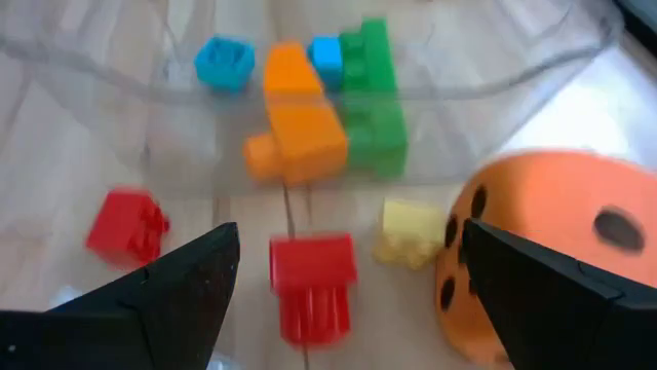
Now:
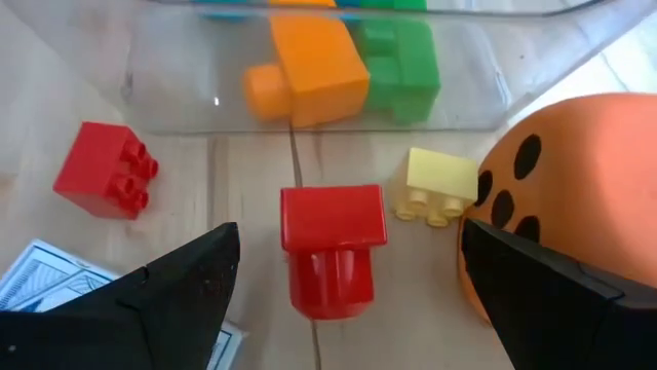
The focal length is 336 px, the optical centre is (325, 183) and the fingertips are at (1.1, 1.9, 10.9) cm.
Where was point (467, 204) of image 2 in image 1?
[437, 247]
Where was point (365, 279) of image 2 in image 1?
[343, 312]
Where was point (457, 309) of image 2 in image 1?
[433, 341]
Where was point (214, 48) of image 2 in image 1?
[218, 122]
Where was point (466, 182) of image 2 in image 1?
[435, 228]
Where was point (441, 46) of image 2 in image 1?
[409, 115]
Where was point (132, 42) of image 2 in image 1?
[149, 120]
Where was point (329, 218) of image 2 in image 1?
[309, 262]
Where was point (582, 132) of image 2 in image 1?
[513, 184]
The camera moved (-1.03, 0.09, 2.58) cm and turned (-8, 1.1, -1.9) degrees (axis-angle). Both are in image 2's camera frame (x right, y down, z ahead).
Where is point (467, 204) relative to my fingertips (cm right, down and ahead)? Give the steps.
Match in image 1: (437, 247)
Lens distortion: small
Corrected for the turn = (437, 247) rotated by (8, -1.1, 1.9) degrees = (427, 203)
Shift in x = 427 - 467 = -40 px
Pixels from centre = 427 - 325 = 102 px
Depth = (focal length * move right - pixels from centre * move ahead) / shift = (336 * (-1.03) - 102 * 2.58) / (-40) = (-346.08 - 263.16) / (-40) = -609.24 / (-40) = 15.2 cm
Right of the camera = (x - centre x) * depth / focal length = (467 - 325) * 15.2 / 336 = 6.4 cm
Down from the camera = (y - centre y) * depth / focal length = (204 - 183) * 15.2 / 336 = 0.9 cm
Offset = (right, down, depth) - fingertips = (6.4, 0.9, 15.2) - (1.1, 1.9, 10.9) = (5.3, -1.0, 4.3) cm
If I closed now, would that point be between the fingertips? no
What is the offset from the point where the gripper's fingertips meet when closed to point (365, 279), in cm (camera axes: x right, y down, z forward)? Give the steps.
Match in image 1: (343, 312)
Lens distortion: small
Corrected for the turn = (343, 312) rotated by (8, -1.1, 1.9) degrees = (333, 261)
Shift in x = 333 - 365 = -32 px
Pixels from centre = 333 - 325 = 8 px
Depth = (focal length * move right - pixels from centre * move ahead) / shift = (336 * (-1.03) - 8 * 2.58) / (-32) = (-346.08 - 20.64) / (-32) = -366.72 / (-32) = 11.5 cm
Right of the camera = (x - centre x) * depth / focal length = (365 - 325) * 11.5 / 336 = 1.4 cm
Down from the camera = (y - centre y) * depth / focal length = (279 - 183) * 11.5 / 336 = 3.3 cm
Offset = (right, down, depth) - fingertips = (1.4, 3.3, 11.5) - (1.1, 1.9, 10.9) = (0.3, 1.4, 0.6) cm
If I closed now, would that point be between the fingertips? maybe
